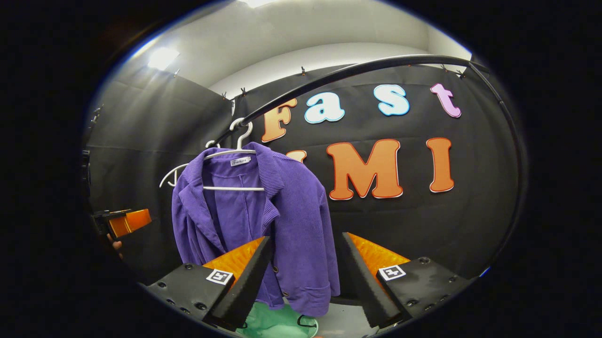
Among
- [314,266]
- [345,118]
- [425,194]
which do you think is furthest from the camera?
[345,118]

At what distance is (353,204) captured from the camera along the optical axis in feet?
2.323

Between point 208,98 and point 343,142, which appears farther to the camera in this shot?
point 208,98

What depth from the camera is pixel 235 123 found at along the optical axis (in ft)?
1.130

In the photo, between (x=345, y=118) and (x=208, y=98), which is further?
(x=208, y=98)

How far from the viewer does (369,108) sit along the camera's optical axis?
692mm

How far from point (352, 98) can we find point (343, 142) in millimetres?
319

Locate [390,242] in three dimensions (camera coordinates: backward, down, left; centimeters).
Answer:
(-61.0, 41.6, -45.8)

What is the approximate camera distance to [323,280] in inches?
11.45

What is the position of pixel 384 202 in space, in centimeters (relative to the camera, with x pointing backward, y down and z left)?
(-64.7, 16.6, -40.2)

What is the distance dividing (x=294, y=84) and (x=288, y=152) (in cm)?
58.6

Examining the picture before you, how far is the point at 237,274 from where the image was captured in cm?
6.9

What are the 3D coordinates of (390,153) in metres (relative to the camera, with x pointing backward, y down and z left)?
(-0.639, -0.107, -0.427)

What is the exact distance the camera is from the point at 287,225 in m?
0.309

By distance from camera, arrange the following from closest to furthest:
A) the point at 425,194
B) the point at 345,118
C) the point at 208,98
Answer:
the point at 425,194 < the point at 345,118 < the point at 208,98

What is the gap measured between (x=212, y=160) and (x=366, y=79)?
96.1cm

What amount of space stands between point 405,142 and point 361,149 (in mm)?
238

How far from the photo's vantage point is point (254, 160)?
34.8cm

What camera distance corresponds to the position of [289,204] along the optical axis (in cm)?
31.7

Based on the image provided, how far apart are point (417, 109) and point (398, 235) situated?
779 millimetres

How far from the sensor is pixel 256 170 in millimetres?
349

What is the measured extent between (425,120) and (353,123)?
1.383 ft
